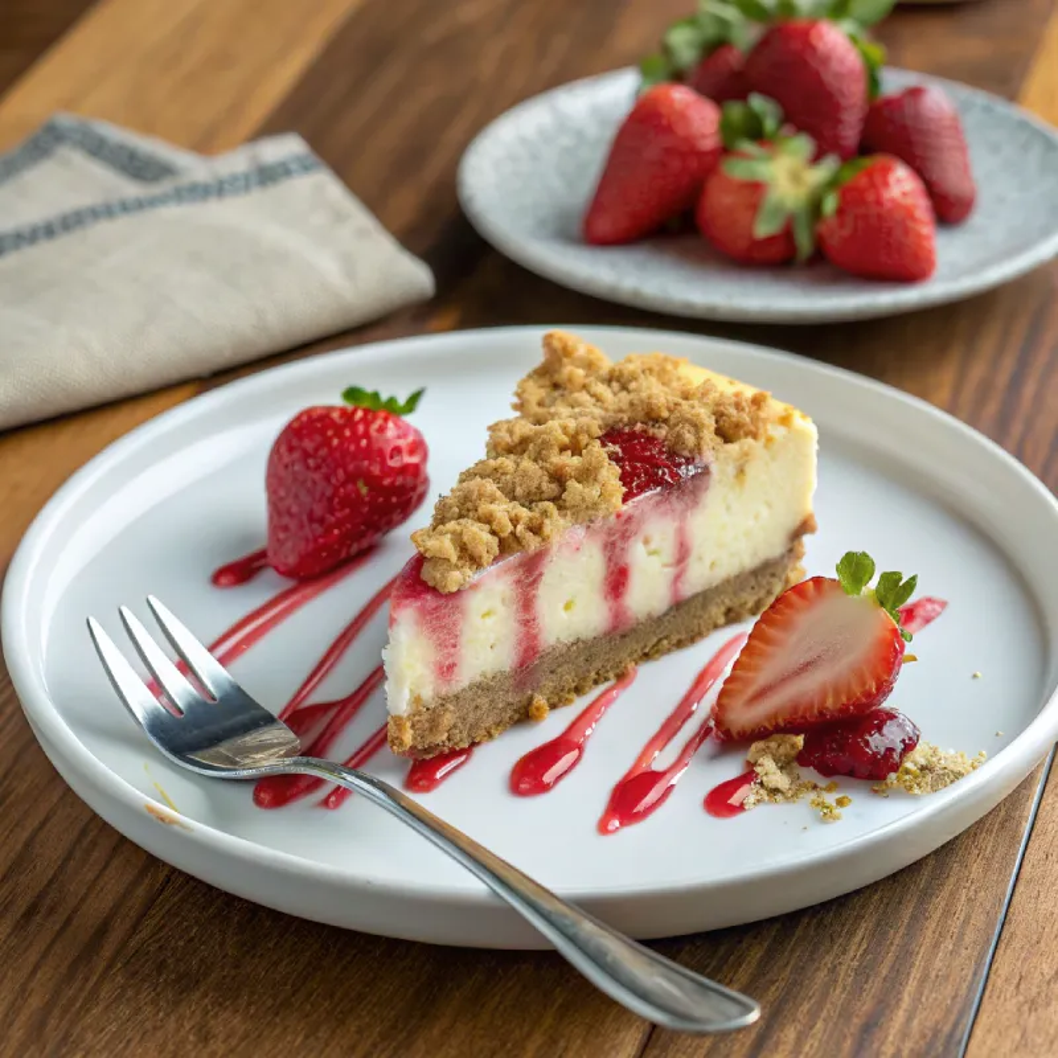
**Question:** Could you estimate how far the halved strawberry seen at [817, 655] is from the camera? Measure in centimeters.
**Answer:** Approximately 46.1 cm.

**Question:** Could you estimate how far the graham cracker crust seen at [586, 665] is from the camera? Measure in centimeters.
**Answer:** Approximately 51.2 cm.

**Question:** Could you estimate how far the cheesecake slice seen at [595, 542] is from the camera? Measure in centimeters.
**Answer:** Approximately 49.9 cm.

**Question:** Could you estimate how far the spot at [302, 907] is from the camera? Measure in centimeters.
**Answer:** Approximately 42.0 cm.

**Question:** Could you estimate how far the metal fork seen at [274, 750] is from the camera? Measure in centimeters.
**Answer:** Approximately 46.5 cm.

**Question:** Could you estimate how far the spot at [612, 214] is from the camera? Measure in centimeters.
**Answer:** Approximately 64.2 cm.

